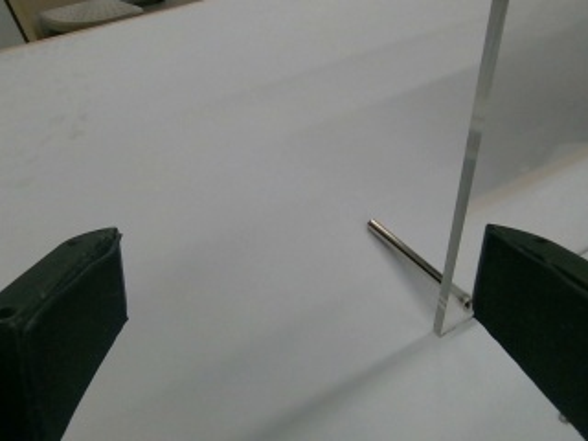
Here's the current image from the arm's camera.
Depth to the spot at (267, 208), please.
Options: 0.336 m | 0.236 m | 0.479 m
0.236 m
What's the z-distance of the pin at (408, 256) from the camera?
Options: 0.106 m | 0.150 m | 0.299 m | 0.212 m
0.212 m
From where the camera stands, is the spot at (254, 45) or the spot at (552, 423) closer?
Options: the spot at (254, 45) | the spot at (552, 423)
the spot at (552, 423)
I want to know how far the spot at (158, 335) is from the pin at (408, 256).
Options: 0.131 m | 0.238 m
0.131 m
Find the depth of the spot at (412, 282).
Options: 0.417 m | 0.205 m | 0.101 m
0.205 m
